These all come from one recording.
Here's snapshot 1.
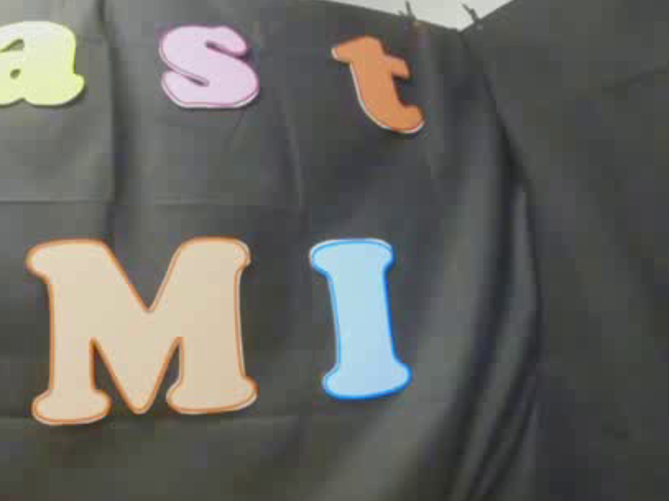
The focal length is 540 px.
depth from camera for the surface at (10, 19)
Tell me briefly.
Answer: Around 915 millimetres.
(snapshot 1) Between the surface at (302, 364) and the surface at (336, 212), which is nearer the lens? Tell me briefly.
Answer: The nearer one is the surface at (302, 364).
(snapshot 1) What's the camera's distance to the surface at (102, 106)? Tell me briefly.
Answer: Maybe 904 millimetres.
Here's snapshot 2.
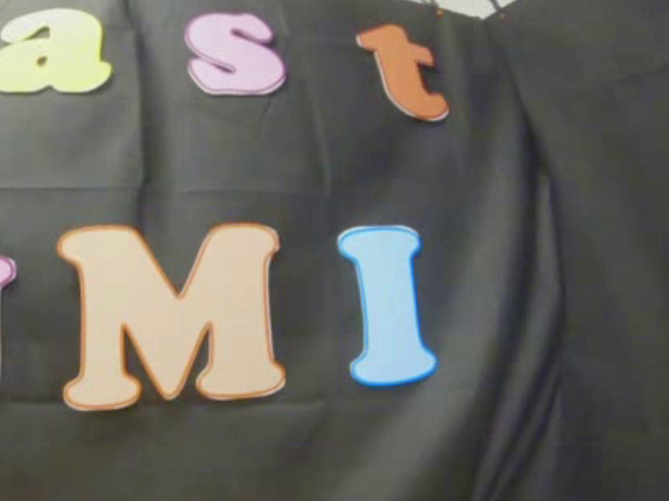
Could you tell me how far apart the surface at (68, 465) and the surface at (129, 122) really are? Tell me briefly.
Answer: My estimate is 680 millimetres.
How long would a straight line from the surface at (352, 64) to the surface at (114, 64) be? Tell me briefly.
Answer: I'd say 507 millimetres.
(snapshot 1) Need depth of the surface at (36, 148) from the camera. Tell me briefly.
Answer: I'd say 820 millimetres.
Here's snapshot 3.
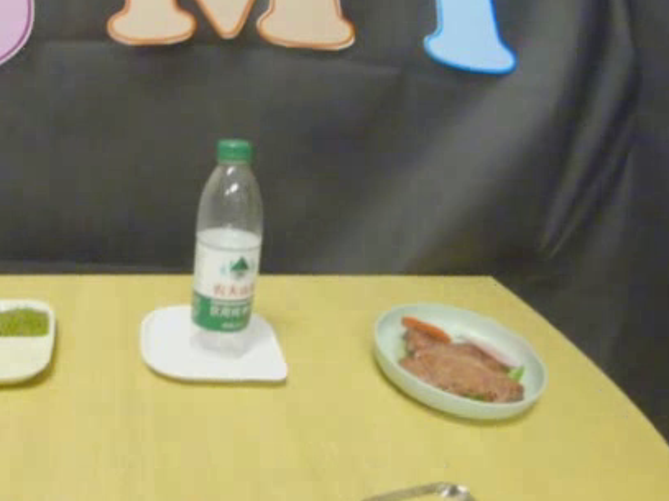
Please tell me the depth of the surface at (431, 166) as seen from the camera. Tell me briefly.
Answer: Estimated at 844 millimetres.
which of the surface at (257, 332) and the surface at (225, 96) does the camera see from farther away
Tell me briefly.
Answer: The surface at (225, 96) sits farther back.
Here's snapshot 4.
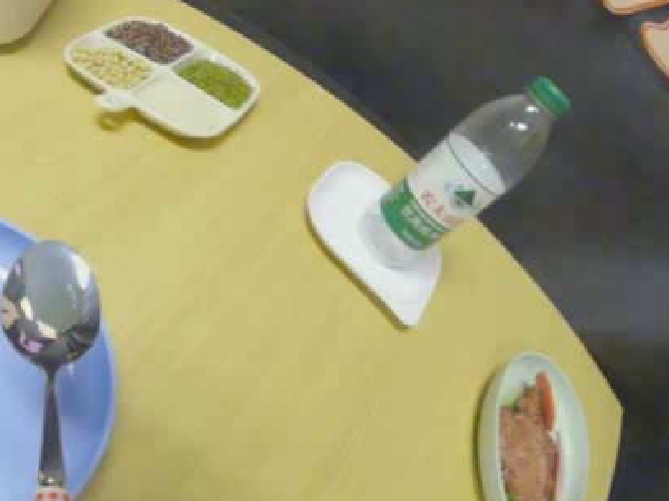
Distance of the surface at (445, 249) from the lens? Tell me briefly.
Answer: Depth: 560 millimetres.
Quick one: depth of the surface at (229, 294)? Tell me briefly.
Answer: Roughly 369 millimetres.
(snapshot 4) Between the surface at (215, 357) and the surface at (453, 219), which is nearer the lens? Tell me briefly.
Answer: Should be the surface at (215, 357).
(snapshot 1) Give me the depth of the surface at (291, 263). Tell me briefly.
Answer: It's about 935 millimetres away.
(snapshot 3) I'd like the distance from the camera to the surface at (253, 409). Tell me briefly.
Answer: It's roughly 460 millimetres from the lens.
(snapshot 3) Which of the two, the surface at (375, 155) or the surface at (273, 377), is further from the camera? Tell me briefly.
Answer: The surface at (375, 155) is further.
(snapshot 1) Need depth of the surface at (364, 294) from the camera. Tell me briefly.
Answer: It's about 961 millimetres away.
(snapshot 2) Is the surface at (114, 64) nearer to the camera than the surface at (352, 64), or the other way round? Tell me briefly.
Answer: Should be the surface at (114, 64).
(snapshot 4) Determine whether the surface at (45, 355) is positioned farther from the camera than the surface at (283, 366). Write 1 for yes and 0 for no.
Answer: 0
